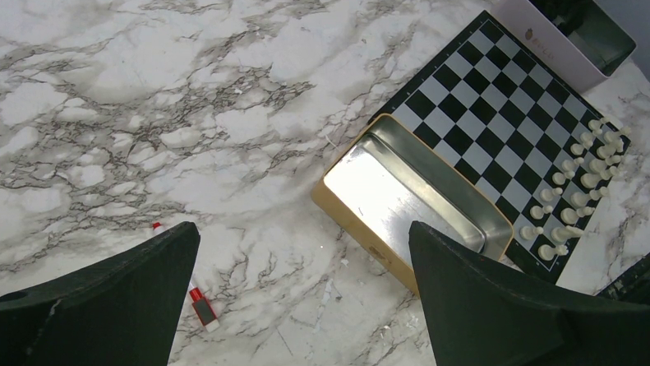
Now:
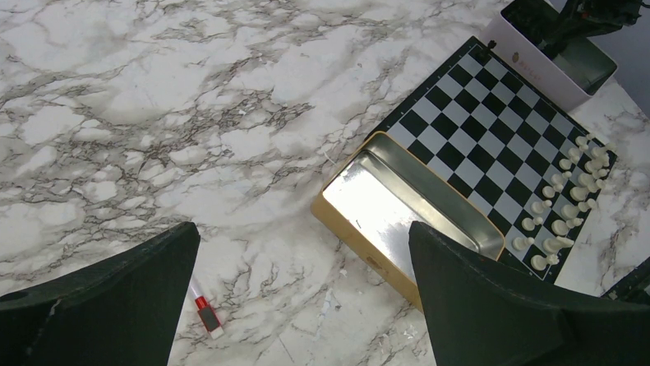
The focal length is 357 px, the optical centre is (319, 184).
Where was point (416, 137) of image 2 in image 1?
[422, 120]
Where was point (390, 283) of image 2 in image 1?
[393, 273]
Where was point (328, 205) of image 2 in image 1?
[329, 192]
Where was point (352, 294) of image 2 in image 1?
[353, 285]
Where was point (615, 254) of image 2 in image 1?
[623, 243]
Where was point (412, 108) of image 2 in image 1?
[419, 89]
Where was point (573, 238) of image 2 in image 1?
[582, 227]
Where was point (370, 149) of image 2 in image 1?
[374, 132]
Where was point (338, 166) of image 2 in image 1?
[341, 150]
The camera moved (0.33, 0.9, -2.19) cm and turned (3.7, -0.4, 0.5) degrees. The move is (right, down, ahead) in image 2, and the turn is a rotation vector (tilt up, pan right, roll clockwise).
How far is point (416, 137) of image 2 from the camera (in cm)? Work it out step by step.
In image 1: (422, 120)
Lens distortion: small
Corrected for the turn = (422, 120) rotated by (-3.7, 0.4, -0.5) degrees = (423, 143)
Parallax in x = 423 - 416 = 7 px, too small to triangulate
Depth by eye ≈ 45.6 cm
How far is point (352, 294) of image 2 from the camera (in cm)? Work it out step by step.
In image 1: (353, 285)
Lens distortion: small
Corrected for the turn = (353, 285) rotated by (-3.7, 0.4, -0.5) degrees = (357, 310)
Parallax in y = 310 - 294 = 16 px
Pixels from centre = 310 - 184 = 126 px
Depth = (focal length * move down - pixels from centre * move ahead) / parallax = (357 * 0.9 - 126 * (-2.19)) / 16 = (321.3 - (-275.94)) / 16 = 597.24 / 16 = 37.3 cm
